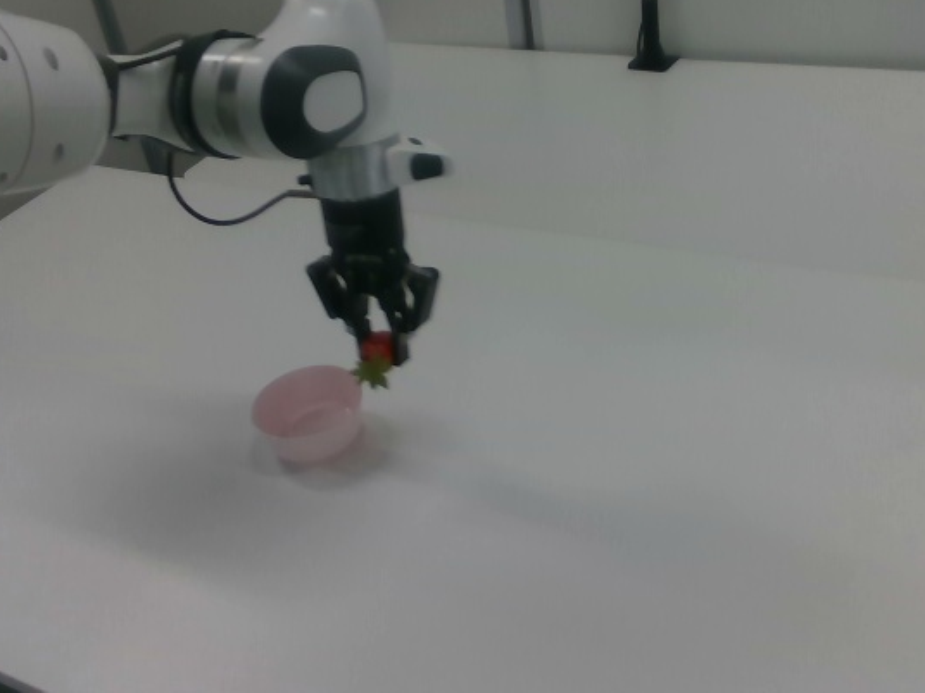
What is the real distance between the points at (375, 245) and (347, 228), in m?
0.029
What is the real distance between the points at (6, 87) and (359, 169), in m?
0.357
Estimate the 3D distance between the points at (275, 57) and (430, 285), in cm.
26.5
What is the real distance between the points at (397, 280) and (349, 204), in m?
0.084
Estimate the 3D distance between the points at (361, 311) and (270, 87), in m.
0.291
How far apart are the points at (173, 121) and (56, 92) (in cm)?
23.6
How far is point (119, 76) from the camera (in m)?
0.806
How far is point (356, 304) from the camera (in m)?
1.005
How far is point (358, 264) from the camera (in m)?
0.985
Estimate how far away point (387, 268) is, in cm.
97.0
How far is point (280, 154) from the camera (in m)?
0.832
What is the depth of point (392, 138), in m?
0.928
